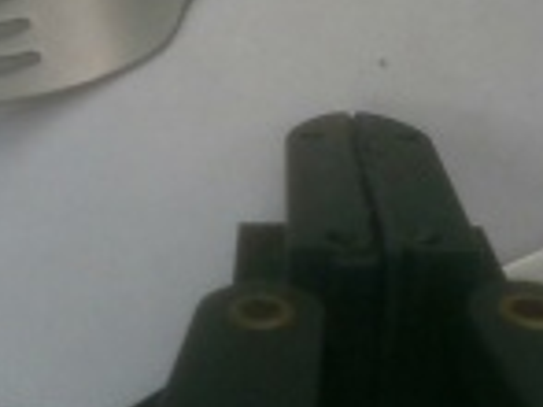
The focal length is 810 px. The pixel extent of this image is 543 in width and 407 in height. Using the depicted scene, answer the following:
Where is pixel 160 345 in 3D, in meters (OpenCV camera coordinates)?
(-0.015, 0.020, 0.115)

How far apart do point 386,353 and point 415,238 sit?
0.40 inches

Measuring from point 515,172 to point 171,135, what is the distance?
0.161 ft

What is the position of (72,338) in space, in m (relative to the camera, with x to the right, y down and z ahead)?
(-0.029, 0.019, 0.118)

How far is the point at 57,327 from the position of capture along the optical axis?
0.388 feet

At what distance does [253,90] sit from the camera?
0.117 m

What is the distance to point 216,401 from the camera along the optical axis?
0.183 ft

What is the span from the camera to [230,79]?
0.118m

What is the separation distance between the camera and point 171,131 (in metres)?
0.118

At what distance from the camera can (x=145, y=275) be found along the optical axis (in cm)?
11.7

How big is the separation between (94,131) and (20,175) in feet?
0.043

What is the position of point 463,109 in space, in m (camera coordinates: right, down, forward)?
(0.027, -0.013, 0.111)

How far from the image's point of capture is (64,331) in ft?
0.387

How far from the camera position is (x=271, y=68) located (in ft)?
0.384

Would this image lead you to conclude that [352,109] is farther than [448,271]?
Yes

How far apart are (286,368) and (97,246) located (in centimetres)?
6.5

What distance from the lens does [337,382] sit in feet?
0.232

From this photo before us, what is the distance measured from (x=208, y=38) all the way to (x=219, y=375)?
0.071m

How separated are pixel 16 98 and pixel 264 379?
3.22 inches
